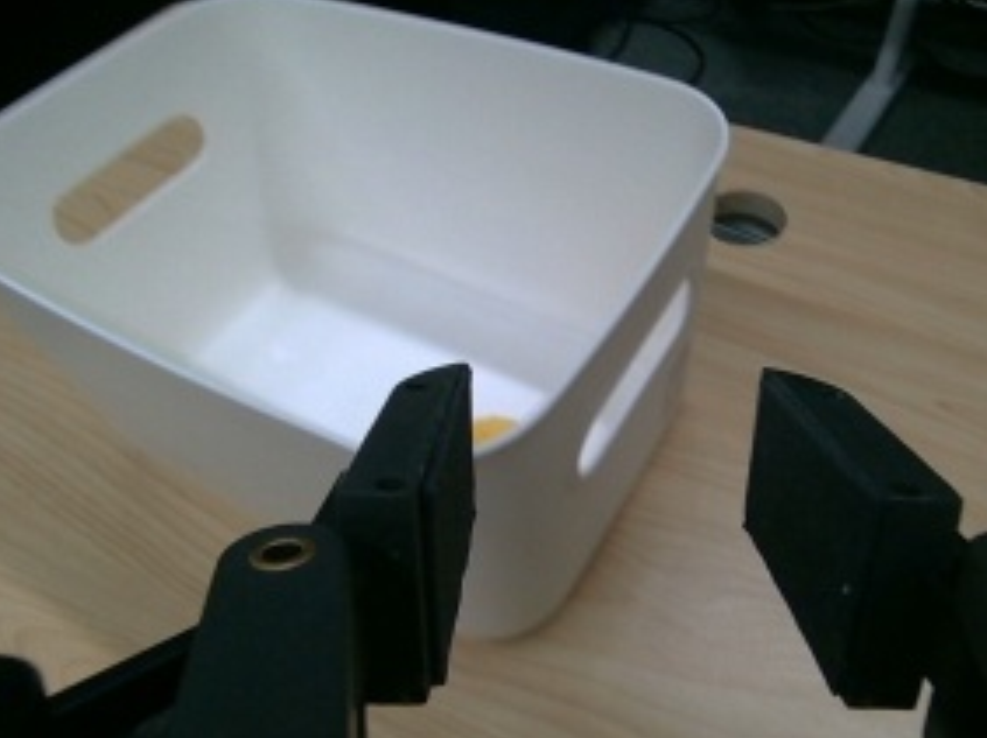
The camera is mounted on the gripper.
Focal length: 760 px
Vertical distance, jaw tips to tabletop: 20.4 centimetres
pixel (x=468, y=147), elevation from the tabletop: 8.9 centimetres
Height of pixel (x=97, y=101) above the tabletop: 13.2 centimetres
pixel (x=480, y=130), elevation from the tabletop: 10.1 centimetres
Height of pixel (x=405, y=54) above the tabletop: 12.7 centimetres
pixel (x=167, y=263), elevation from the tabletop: 5.4 centimetres
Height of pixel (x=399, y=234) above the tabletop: 2.4 centimetres
